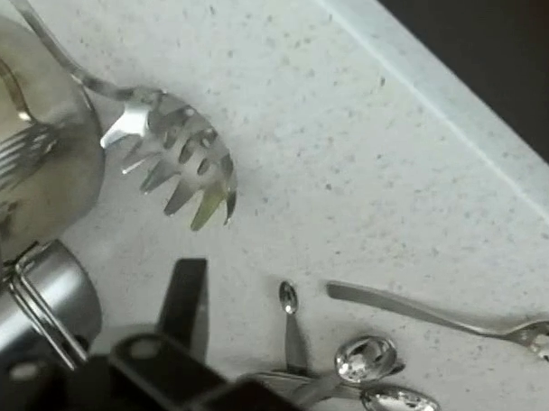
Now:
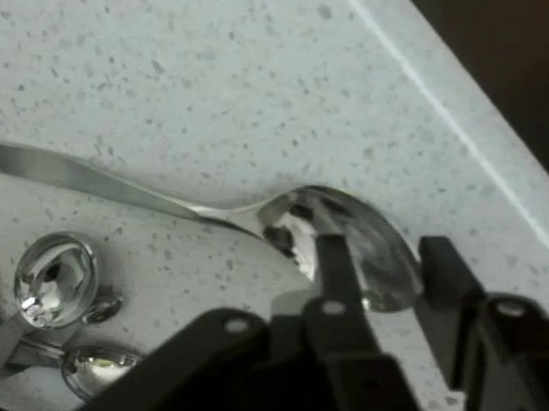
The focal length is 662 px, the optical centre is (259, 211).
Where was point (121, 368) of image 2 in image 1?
[398, 399]
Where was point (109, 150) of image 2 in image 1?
[399, 287]
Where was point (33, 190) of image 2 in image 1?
[342, 303]
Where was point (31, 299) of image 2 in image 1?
[345, 365]
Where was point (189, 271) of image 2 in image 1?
[451, 350]
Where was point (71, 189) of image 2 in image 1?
[370, 305]
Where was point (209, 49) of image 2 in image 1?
[470, 245]
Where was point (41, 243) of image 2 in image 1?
[356, 337]
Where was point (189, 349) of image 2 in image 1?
on the gripper
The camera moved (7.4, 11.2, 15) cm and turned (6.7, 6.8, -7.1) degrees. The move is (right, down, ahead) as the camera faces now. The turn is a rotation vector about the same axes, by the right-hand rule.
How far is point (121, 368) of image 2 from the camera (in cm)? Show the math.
In image 1: (398, 399)
Lens distortion: small
Without the rotation = (398, 399) rotated by (-6.7, -6.8, 7.1) degrees = (292, 494)
Shift in x = 292 - 121 = 171 px
Pixels from centre = 292 - 259 = 33 px
Depth = (focal length × move right - pixels from centre × move ahead) / shift = (662 × 7.4 - 33 × 15) / 171 = (4898.8 - 495) / 171 = 4403.8 / 171 = 25.8 cm
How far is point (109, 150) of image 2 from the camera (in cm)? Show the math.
In image 1: (399, 287)
Lens distortion: small
Without the rotation = (399, 287) rotated by (-6.7, -6.8, 7.1) degrees = (306, 377)
Shift in y = 377 - 150 = 227 px
Pixels from centre = 377 - 211 = 166 px
Depth = (focal length × move down - pixels from centre × move ahead) / shift = (662 × 11.2 - 166 × 15) / 227 = (7414.4 - 2490) / 227 = 4924.4 / 227 = 21.7 cm
